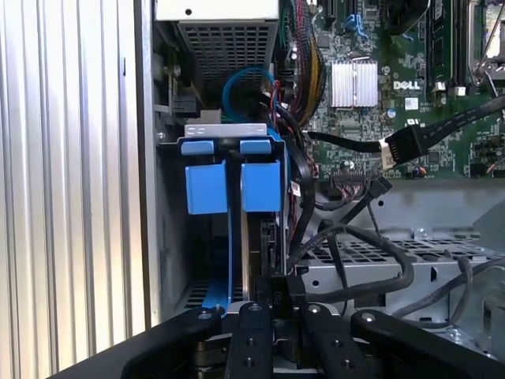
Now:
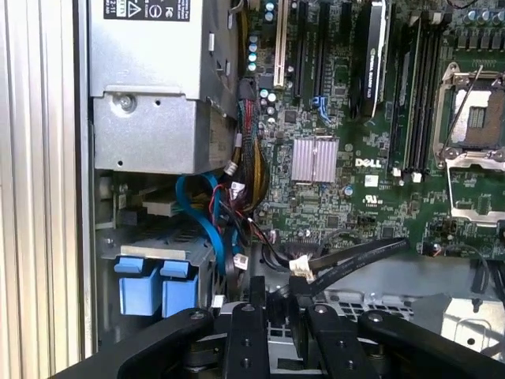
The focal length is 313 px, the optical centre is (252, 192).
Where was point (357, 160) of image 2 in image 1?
[395, 83]
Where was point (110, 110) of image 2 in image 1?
out of view
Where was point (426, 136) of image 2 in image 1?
[462, 51]
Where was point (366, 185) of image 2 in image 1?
[406, 108]
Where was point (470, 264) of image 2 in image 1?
out of view
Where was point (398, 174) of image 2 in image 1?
[443, 88]
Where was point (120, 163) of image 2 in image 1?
[188, 11]
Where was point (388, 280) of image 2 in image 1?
[437, 213]
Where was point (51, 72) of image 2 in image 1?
[51, 14]
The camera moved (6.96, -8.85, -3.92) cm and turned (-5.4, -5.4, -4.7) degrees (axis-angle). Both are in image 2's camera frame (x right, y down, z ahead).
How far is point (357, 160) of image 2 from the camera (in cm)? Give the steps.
Match in image 1: (395, 83)
Lens distortion: small
With the camera's turn undone = (395, 83) rotated by (5.4, 5.4, 4.7) degrees = (449, 57)
Shift in y = 57 - 160 = -103 px
Pixels from centre = 57 - 192 = -135 px
Depth = (focal length * move down - pixels from centre * move ahead) / shift = (313 * (-8.85) - (-135) * (-3.92)) / (-103) = (-2770.05 - 529.2) / (-103) = -3299.25 / (-103) = 32.0 cm
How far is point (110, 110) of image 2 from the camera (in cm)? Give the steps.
Match in image 1: out of view, so can't triangulate
Depth by eye ~ 18.3 cm
